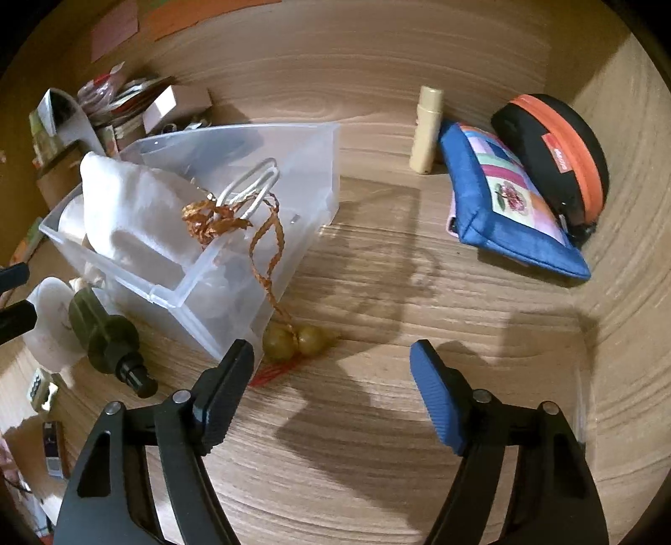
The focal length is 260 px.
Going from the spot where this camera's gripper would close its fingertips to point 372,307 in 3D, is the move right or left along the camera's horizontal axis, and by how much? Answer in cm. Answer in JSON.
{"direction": "right", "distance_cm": 2.4}

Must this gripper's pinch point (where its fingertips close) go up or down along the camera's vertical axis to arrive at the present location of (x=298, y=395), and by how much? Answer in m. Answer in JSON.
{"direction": "down", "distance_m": 0.023}

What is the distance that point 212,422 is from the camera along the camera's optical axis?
0.063 m

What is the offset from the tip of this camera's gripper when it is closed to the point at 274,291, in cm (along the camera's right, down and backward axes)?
(-3.5, -2.9, -2.1)

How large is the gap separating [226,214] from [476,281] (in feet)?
0.547

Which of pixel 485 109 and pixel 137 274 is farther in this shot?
pixel 485 109

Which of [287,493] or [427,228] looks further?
[427,228]

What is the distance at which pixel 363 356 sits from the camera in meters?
0.136

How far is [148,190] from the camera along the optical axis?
0.094 meters

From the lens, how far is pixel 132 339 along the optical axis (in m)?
0.123

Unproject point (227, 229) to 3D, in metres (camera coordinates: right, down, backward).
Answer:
(-0.037, -0.017, -0.086)

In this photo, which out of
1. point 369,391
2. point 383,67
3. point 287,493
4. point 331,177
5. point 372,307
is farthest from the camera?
point 383,67

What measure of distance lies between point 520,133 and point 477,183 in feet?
0.255

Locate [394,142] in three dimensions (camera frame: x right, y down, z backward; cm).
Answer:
(7.7, -16.8, -28.3)

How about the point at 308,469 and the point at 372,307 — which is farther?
the point at 372,307

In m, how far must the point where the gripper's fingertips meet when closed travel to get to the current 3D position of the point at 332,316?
0.028

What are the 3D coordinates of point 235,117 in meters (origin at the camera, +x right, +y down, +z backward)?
(-0.131, -0.221, -0.288)

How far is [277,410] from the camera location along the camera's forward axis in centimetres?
11.7

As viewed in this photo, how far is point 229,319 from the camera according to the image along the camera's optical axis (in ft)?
0.336

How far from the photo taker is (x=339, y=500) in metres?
0.087

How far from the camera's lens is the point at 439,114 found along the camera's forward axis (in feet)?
0.666

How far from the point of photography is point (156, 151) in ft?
0.718

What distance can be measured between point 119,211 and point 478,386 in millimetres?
205

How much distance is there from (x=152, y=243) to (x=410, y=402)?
148 mm

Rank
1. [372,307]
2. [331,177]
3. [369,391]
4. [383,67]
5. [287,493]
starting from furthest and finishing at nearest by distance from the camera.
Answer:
[383,67]
[331,177]
[372,307]
[369,391]
[287,493]

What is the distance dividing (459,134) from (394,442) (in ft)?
0.836

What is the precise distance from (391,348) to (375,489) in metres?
0.078
